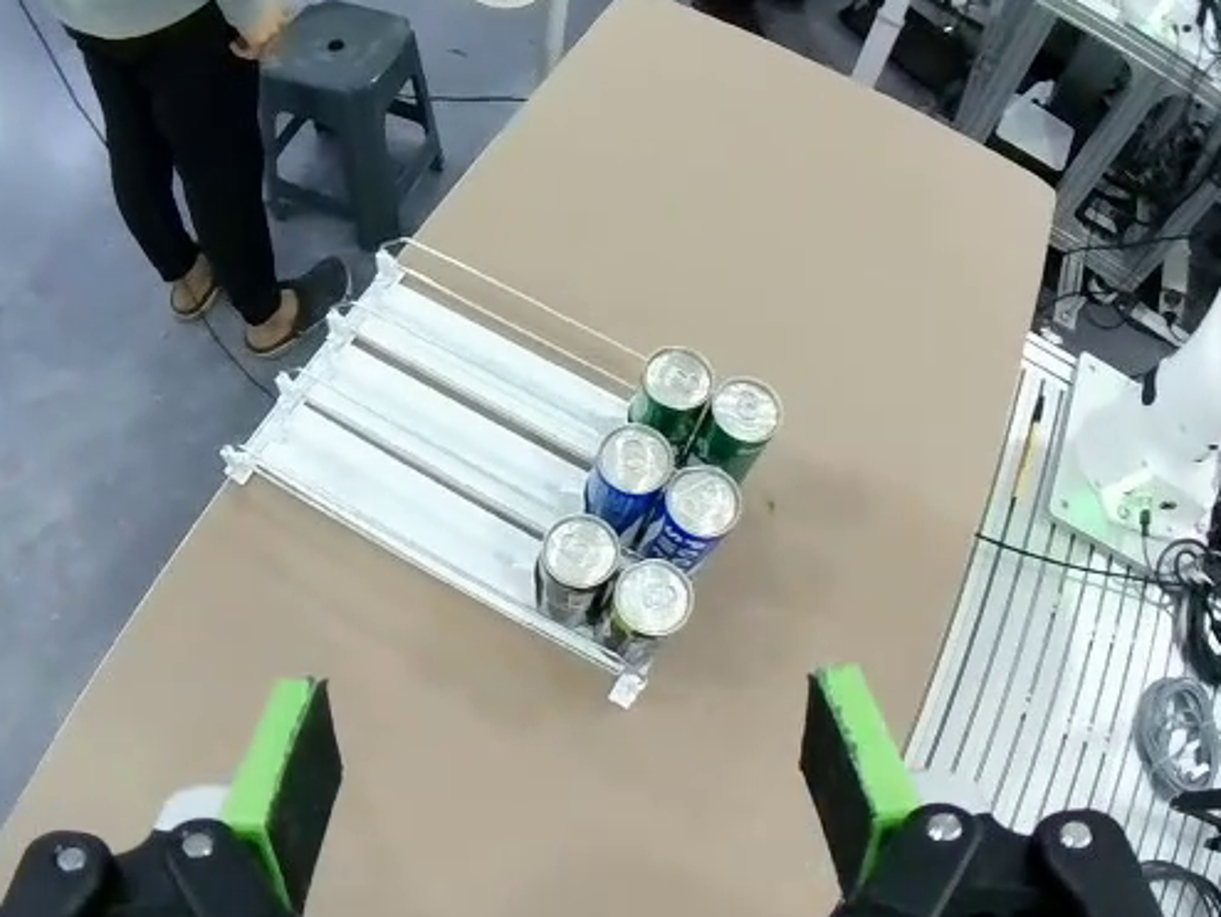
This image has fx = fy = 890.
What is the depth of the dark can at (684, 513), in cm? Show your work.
True span: about 5.0 cm
Edges: (660, 504), (729, 531)
Span in the image = sqrt((729 - 660)^2 + (531 - 504)^2) = 74 px
Distance from the camera = focal length * true span / span in the image = 890 * 5.0 / 74 = 60.1 cm
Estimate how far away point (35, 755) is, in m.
1.337
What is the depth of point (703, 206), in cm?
88.4
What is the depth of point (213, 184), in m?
1.289
